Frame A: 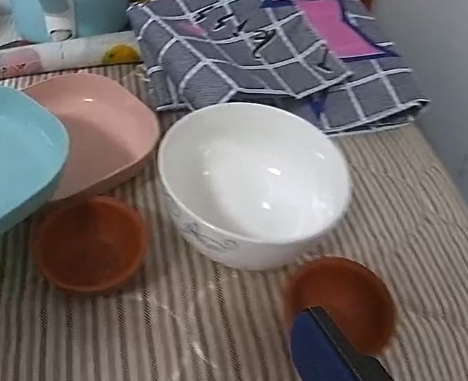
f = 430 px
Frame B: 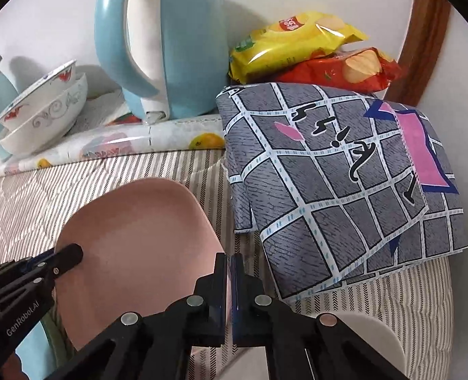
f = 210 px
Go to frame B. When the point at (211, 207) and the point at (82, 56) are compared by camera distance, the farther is the point at (82, 56).
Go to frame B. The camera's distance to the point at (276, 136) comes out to 6 inches.
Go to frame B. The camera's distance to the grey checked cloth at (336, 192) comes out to 5 inches.
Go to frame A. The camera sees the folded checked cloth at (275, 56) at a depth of 16 inches.
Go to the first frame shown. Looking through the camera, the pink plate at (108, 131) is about 14 inches away.
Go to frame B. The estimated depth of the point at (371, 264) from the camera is 6 inches.
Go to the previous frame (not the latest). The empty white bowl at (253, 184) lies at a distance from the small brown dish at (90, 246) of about 5 inches.
